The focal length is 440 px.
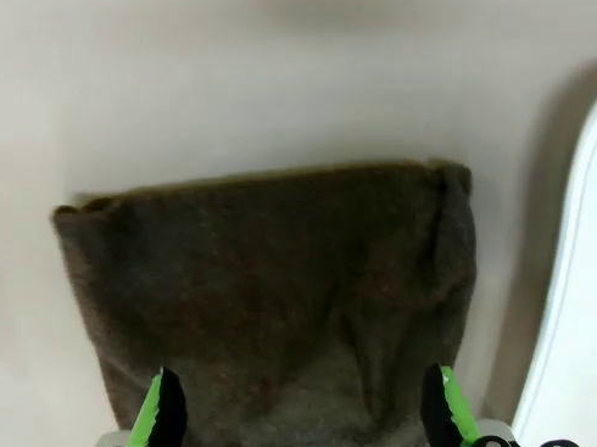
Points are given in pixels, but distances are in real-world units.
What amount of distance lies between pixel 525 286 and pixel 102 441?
0.538 ft

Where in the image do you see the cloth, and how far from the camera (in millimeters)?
(275, 301), 161 millimeters

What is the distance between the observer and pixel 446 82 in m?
0.14

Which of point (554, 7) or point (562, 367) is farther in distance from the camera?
point (562, 367)

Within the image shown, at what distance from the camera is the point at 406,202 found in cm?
14.6

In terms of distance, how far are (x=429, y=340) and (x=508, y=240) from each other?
50 mm

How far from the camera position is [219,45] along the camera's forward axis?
14.4cm

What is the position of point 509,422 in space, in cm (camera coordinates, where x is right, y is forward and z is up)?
(10.6, 18.8, -9.7)

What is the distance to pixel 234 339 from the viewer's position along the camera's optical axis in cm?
16.6

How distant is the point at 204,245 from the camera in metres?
0.15

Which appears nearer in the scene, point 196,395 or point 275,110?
point 275,110

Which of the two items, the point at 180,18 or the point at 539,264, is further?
the point at 539,264

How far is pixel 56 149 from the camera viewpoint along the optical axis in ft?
0.51

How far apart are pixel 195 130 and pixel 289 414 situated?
0.389ft

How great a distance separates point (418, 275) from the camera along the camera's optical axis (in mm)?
150

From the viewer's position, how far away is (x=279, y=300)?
0.526ft

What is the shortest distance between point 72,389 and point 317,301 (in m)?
0.14

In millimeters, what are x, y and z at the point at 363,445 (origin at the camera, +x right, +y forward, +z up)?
(28, 170, -93)
